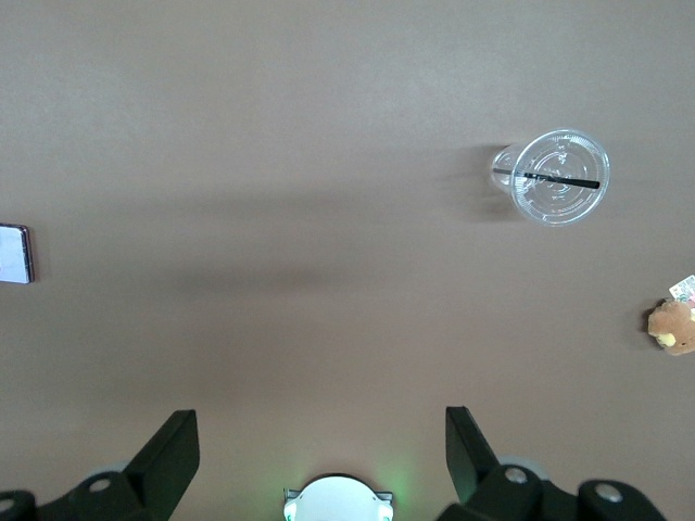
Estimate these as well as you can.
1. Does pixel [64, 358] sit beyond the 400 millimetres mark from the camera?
Yes
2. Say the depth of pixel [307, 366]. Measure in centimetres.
Roughly 65.2 centimetres.
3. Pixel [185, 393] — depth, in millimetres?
Approximately 677 millimetres.
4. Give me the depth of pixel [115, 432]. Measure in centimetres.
It's 70.6 centimetres away.
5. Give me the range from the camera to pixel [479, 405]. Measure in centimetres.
It's roughly 65.9 centimetres from the lens.
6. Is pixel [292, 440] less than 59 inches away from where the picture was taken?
Yes
